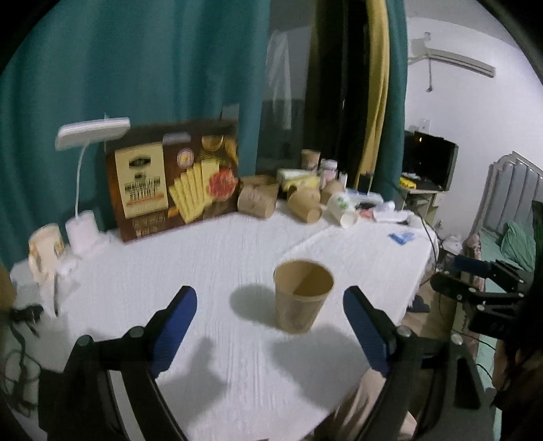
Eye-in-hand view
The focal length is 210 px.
> Pick the nearer of pixel (x=197, y=342) and pixel (x=154, y=162).
pixel (x=197, y=342)
> Measure the straight-line distance from pixel (x=342, y=75) to pixel (x=230, y=187). Give it in centimeters. Just the number.
108.2
> Identify the one closer to the camera: pixel (x=338, y=245) or pixel (x=230, y=187).
pixel (x=338, y=245)
> What's the depth to pixel (x=342, y=75) (centimeters)? Just the number.
95.1
